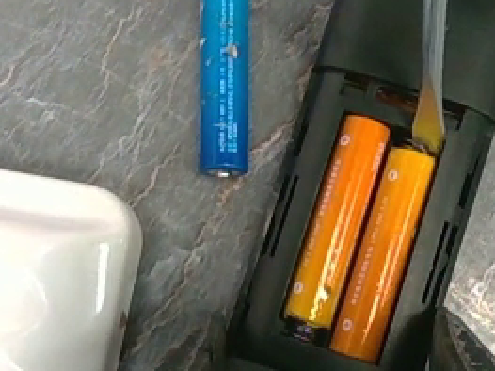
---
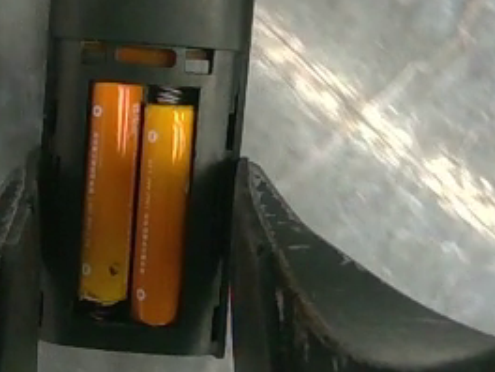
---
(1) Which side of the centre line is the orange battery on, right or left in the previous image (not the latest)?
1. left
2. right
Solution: 2. right
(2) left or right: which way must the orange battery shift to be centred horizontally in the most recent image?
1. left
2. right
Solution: 2. right
